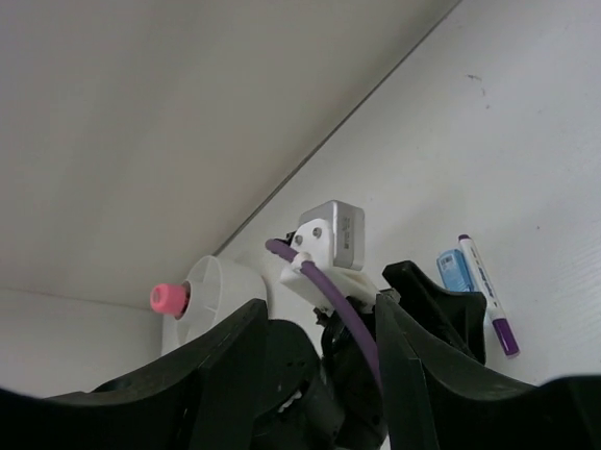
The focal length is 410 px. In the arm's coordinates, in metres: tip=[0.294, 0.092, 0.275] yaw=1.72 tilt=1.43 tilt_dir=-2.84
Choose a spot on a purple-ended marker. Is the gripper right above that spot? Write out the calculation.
Purple-ended marker: pixel (477, 271)
Where the gripper would land: (588, 386)
Offset right in the image ~ -0.063 m
Offset up in the image ~ 0.112 m
Image right, in the arm's axes = (cos(yaw), sin(yaw)) = (cos(1.72), sin(1.72)) = (-0.149, 0.989)
Image up, in the arm's axes = (-sin(yaw), cos(yaw)) = (-0.989, -0.149)
Move = offset right * image right + offset up * image up = -0.063 * (-0.149, 0.989) + 0.112 * (-0.989, -0.149) = (-0.101, -0.079) m
New position = tip + move = (0.294, 0.092) + (-0.101, -0.079) = (0.193, 0.013) m
Distance to move = sqrt((-0.101)**2 + (-0.079)**2) = 0.128 m
Lined up (within 0.02 m)? 0.128 >= 0.02, so no
